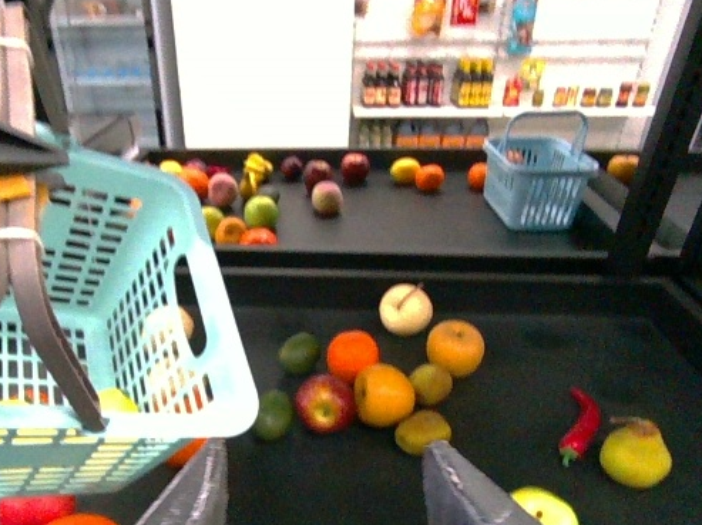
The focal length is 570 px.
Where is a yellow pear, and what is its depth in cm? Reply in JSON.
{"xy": [634, 455], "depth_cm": 65.8}
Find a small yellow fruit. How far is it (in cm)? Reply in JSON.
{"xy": [116, 400], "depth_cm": 52.2}
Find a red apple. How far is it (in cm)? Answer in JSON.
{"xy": [321, 403], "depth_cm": 73.4}
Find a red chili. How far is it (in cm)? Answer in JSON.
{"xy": [581, 424], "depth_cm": 74.7}
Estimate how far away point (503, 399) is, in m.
0.821
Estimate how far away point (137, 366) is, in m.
0.538
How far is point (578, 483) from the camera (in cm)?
68.7
